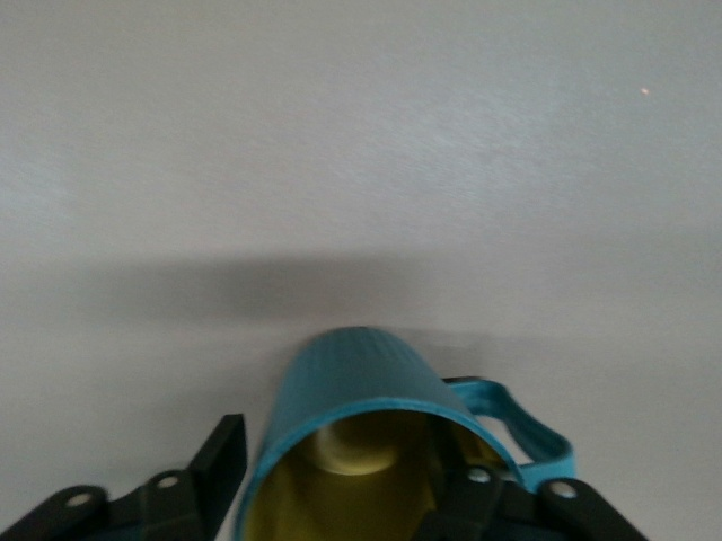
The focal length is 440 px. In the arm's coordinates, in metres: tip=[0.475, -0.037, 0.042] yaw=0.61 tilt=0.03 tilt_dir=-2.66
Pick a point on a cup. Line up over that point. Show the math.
Cup: pixel (361, 383)
Where the gripper would land: (342, 386)
Gap right in the picture ≈ 0.010 m
Gap up in the picture ≈ 0.027 m
Picture right, in the arm's axes = (cos(yaw), sin(yaw)) = (cos(0.61), sin(0.61)) = (0.820, 0.573)
Picture up, in the arm's axes = (-sin(yaw), cos(yaw)) = (-0.573, 0.820)
Move = gap right × picture right + gap up × picture up = 0.010 × (0.820, 0.573) + 0.027 × (-0.573, 0.820) = (-0.007, 0.028) m
Target = tip + move = (0.475, -0.037) + (-0.007, 0.028) = (0.468, -0.009) m
Length of the move = √((-0.007)² + 0.028²) = 0.029 m
Lined up before the move (within 0.02 m)? 0.029 ≥ 0.02, so no
